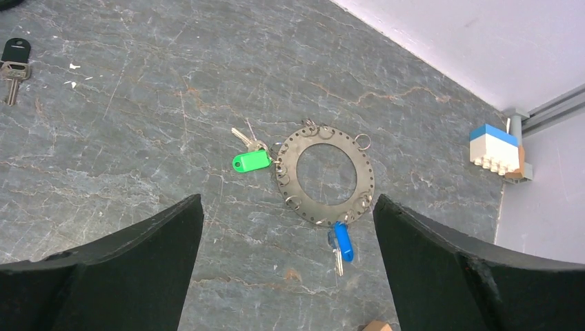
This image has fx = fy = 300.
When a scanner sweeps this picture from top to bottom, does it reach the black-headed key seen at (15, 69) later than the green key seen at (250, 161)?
no
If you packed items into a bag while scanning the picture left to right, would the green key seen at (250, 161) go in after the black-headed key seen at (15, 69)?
yes
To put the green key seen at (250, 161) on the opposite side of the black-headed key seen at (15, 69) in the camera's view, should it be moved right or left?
left
